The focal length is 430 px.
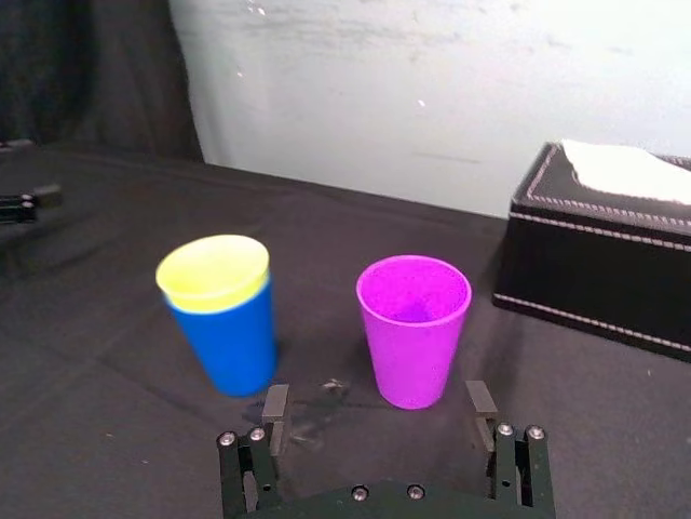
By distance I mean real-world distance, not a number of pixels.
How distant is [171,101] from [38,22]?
0.744 feet

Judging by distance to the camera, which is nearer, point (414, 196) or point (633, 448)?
point (633, 448)

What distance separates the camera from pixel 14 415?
28.2 cm

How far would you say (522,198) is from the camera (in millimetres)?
293

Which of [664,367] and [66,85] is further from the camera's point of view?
[66,85]

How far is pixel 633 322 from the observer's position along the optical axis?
0.29m

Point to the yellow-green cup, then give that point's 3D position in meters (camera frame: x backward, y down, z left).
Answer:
(213, 271), at (-0.282, 0.004, 0.091)

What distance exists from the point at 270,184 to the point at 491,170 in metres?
0.36

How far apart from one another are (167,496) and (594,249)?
0.30 metres

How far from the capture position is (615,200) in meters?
0.28

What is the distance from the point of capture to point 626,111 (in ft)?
1.84

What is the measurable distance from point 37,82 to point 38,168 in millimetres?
174

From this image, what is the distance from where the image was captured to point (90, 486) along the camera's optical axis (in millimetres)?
239

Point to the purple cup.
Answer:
[412,325]

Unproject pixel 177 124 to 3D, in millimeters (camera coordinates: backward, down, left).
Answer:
(-867, -290, 353)

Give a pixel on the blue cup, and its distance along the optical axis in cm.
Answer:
(232, 341), 24.7 cm

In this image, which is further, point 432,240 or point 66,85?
point 66,85

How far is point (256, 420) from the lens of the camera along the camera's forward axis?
269 millimetres

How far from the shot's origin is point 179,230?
481mm

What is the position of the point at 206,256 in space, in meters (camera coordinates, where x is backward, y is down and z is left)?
(-0.277, -0.006, 0.093)
